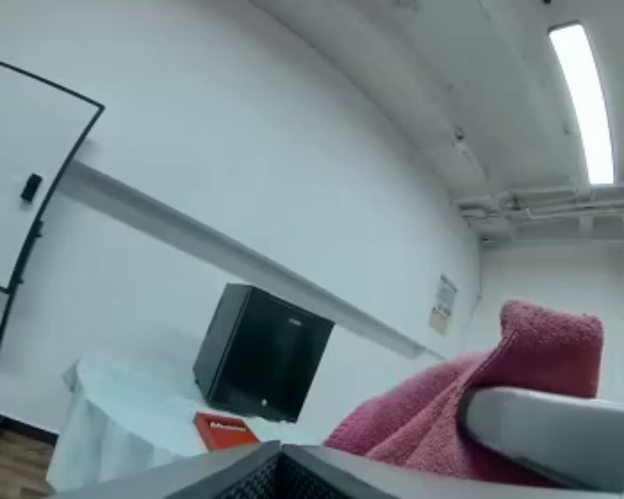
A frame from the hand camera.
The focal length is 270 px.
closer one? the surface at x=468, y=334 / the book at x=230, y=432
The book at x=230, y=432 is the nearer one.
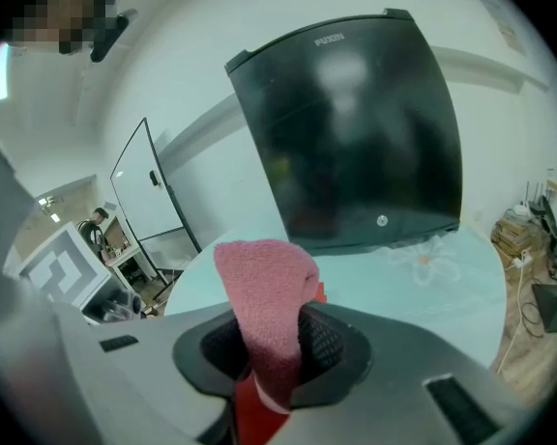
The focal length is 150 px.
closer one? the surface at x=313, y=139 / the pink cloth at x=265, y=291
The pink cloth at x=265, y=291 is the nearer one.
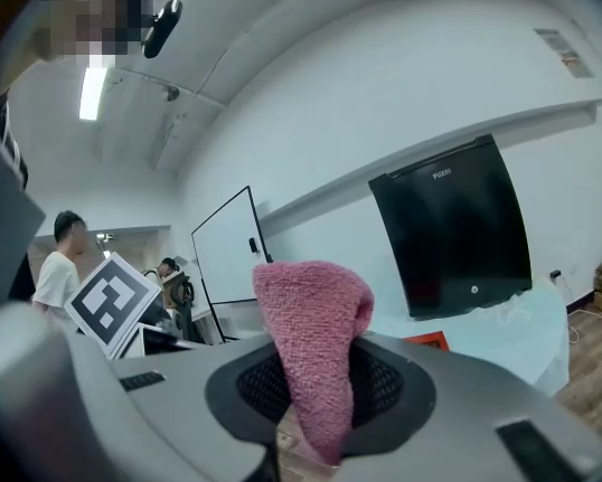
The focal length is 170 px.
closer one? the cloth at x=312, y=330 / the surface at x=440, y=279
The cloth at x=312, y=330 is the nearer one.
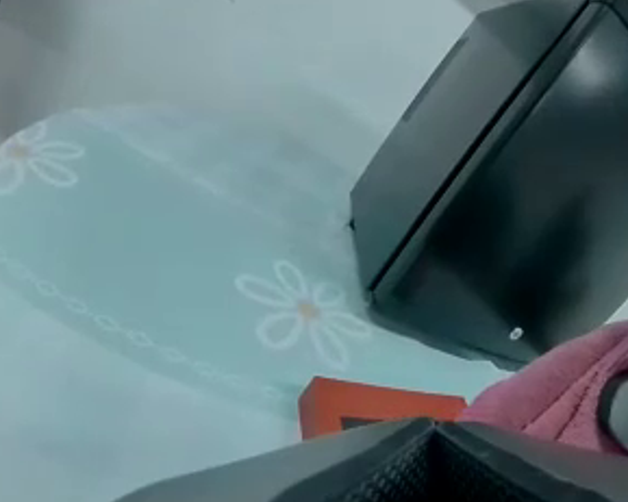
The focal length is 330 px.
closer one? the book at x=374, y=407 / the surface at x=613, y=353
The surface at x=613, y=353 is the nearer one.
